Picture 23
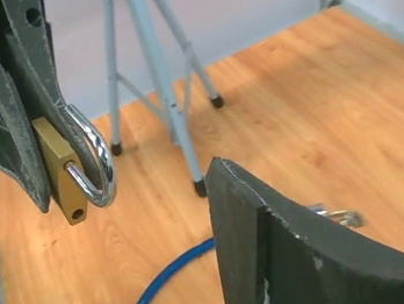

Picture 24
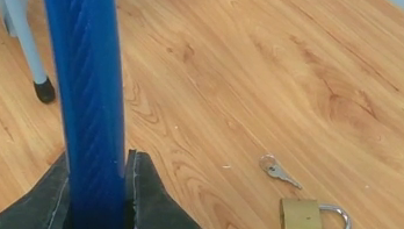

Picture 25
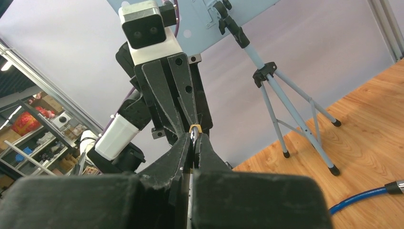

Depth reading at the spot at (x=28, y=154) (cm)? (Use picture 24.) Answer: ~47.5 centimetres
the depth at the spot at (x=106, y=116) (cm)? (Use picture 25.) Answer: ~79.7 centimetres
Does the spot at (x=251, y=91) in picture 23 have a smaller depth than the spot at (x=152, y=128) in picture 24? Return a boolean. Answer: false
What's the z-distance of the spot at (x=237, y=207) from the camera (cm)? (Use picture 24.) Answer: ~46.2 centimetres
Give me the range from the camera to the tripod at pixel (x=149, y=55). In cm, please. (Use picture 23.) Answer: ~61.5 centimetres
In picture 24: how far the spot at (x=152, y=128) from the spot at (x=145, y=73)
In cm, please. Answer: ~7.1 centimetres
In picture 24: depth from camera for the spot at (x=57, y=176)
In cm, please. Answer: ~11.5 centimetres
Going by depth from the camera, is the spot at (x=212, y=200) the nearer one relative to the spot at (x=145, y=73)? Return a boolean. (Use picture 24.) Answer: true
